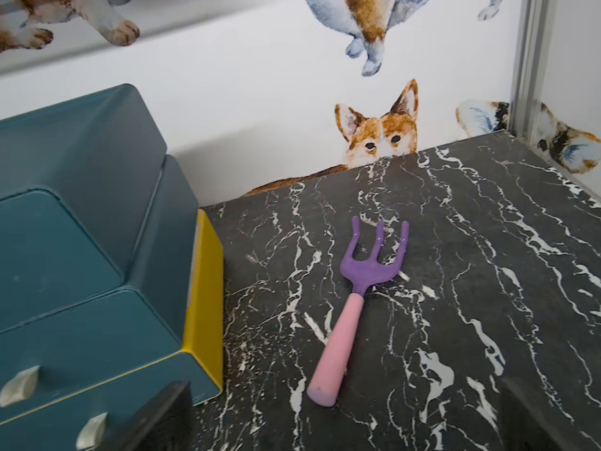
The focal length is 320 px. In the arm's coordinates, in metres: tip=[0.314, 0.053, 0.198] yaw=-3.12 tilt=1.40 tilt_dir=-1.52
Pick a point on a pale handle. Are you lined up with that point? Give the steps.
Pale handle: at (333, 362)
Going straight down, the gripper lands: below the picture
Offset right in the picture ~ -0.047 m
Offset up in the picture ~ 0.107 m
Picture right, in the arm's axes = (cos(yaw), sin(yaw)) = (cos(-3.12), sin(-3.12)) = (-1.000, -0.022)
Picture up, in the arm's axes = (-sin(yaw), cos(yaw)) = (0.022, -1.000)
Move = offset right * picture right + offset up * picture up = -0.047 * (-1.000, -0.022) + 0.107 * (0.022, -1.000) = (0.049, -0.106) m
New position = tip + move = (0.314, 0.053) + (0.049, -0.106) = (0.363, -0.053) m
Distance to move = sqrt(0.049**2 + (-0.106)**2) = 0.117 m
Lined up (within 0.02 m)? 0.117 >= 0.02, so no
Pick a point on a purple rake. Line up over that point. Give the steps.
Purple rake: at (365, 273)
Going straight down, the gripper lands: below the picture
Offset right in the picture ~ -0.016 m
Offset up in the picture ~ 0.207 m
Picture right, in the arm's axes = (cos(yaw), sin(yaw)) = (cos(-3.12), sin(-3.12)) = (-1.000, -0.022)
Picture up, in the arm's axes = (-sin(yaw), cos(yaw)) = (0.022, -1.000)
Move = offset right * picture right + offset up * picture up = -0.016 * (-1.000, -0.022) + 0.207 * (0.022, -1.000) = (0.021, -0.207) m
New position = tip + move = (0.314, 0.053) + (0.021, -0.207) = (0.335, -0.154) m
Distance to move = sqrt(0.021**2 + (-0.207)**2) = 0.208 m
Lined up to begin with (within 0.02 m)? 0.208 >= 0.02, so no
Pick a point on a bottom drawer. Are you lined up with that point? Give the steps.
Bottom drawer: at (32, 441)
Going straight down, the gripper lands: below the picture
Offset right in the picture ~ -0.297 m
Offset up in the picture ~ 0.058 m
Picture right, in the arm's axes = (cos(yaw), sin(yaw)) = (cos(-3.12), sin(-3.12)) = (-1.000, -0.022)
Picture up, in the arm's axes = (-sin(yaw), cos(yaw)) = (0.022, -1.000)
Move = offset right * picture right + offset up * picture up = -0.297 * (-1.000, -0.022) + 0.058 * (0.022, -1.000) = (0.298, -0.051) m
New position = tip + move = (0.314, 0.053) + (0.298, -0.051) = (0.612, 0.002) m
Distance to move = sqrt(0.298**2 + (-0.051)**2) = 0.302 m
Lined up (within 0.02 m)? 0.302 >= 0.02, so no
